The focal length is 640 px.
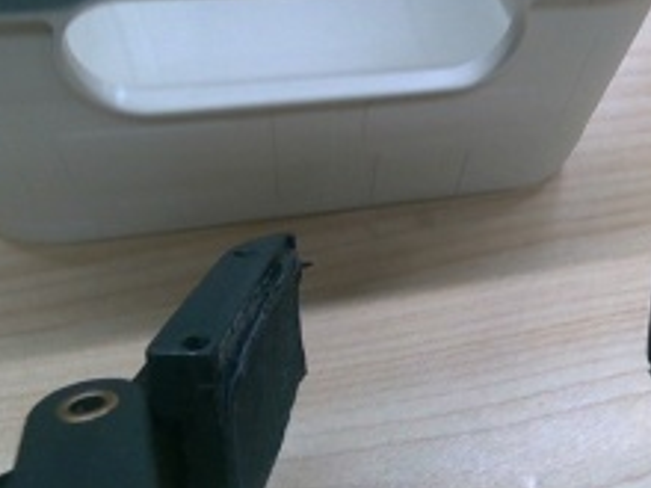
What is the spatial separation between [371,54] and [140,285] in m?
0.115

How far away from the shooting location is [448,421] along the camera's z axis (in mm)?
149

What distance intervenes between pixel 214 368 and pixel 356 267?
0.349 ft

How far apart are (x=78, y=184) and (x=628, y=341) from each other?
0.463 feet

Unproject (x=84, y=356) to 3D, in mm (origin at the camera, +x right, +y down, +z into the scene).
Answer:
(-56, 27, 160)

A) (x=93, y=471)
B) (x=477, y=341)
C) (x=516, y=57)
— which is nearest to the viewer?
(x=93, y=471)

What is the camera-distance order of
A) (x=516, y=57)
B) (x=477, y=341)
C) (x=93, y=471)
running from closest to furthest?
1. (x=93, y=471)
2. (x=516, y=57)
3. (x=477, y=341)

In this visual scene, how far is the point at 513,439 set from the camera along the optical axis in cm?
14.6

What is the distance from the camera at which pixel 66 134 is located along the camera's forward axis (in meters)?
0.140

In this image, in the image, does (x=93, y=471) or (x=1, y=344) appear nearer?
(x=93, y=471)

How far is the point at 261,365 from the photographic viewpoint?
3.28 inches

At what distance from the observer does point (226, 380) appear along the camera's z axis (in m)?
0.073

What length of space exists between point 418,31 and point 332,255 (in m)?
0.108

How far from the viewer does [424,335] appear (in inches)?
6.38

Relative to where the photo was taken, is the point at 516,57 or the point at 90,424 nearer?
the point at 90,424

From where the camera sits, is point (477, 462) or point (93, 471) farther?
point (477, 462)

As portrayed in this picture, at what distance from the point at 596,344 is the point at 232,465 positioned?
0.118m

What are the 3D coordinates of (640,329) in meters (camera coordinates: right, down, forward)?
(0.084, 0.023, 0.162)

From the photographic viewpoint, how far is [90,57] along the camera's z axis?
0.224 metres

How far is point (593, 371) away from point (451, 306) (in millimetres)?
40

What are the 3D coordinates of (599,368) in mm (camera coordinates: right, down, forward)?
(70, 32, 156)

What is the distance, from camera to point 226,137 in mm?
147

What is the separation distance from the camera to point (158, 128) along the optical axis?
0.142m
